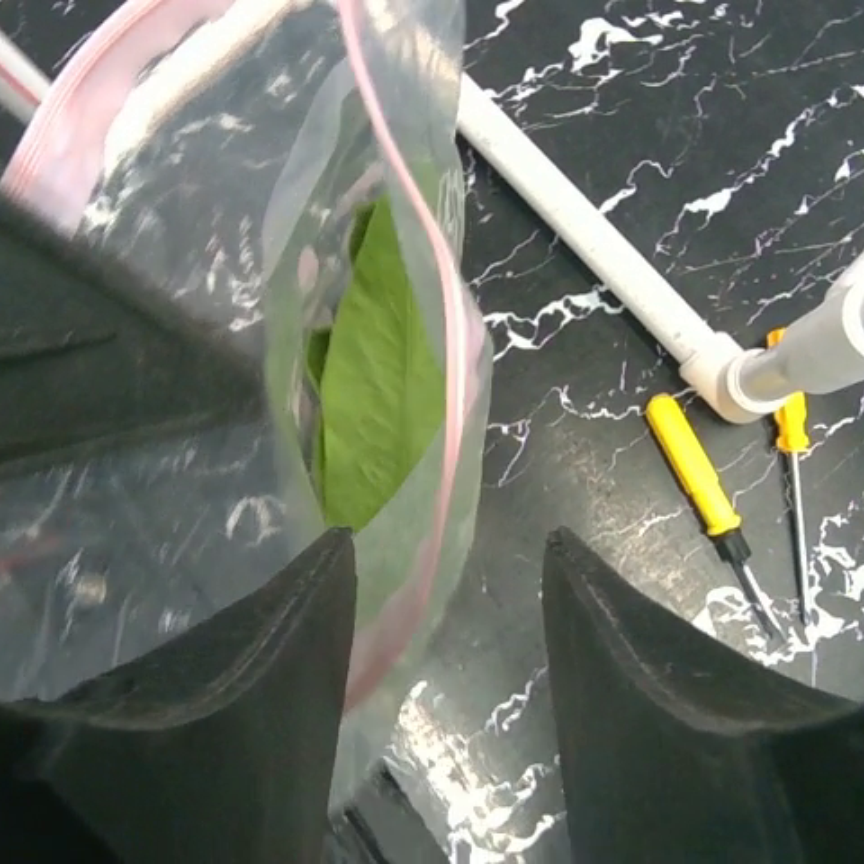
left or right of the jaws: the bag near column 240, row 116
To reach the bag near column 240, row 116, the hand has to go left.

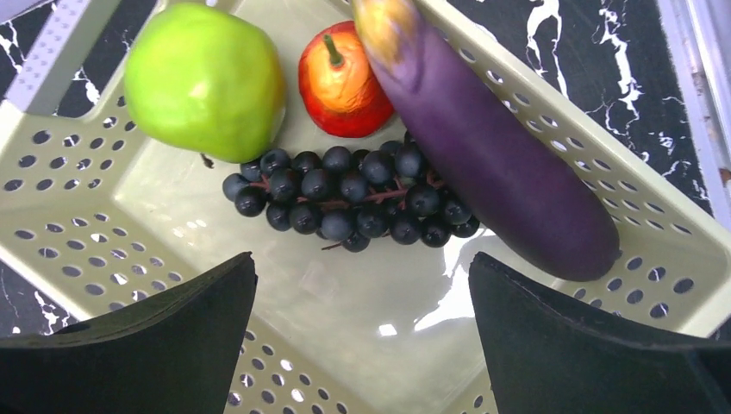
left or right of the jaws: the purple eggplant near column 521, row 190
To reach the purple eggplant near column 521, row 190, the hand has to go right.

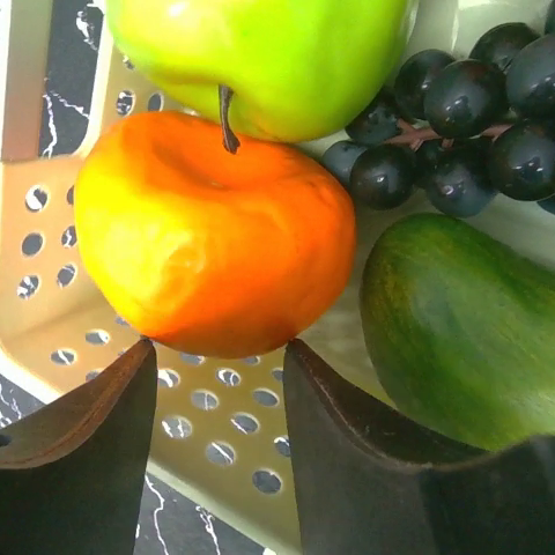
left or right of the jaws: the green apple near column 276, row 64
To reach the green apple near column 276, row 64, the hand has to go right.

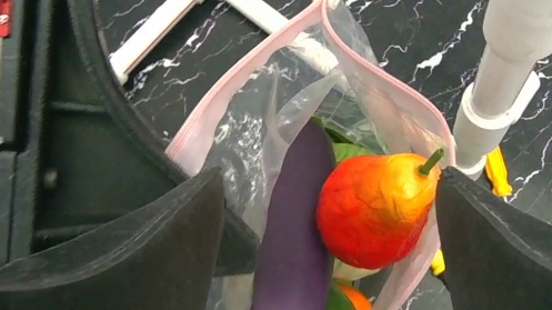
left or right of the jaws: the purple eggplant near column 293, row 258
To reach the purple eggplant near column 293, row 258, the hand has to go left.

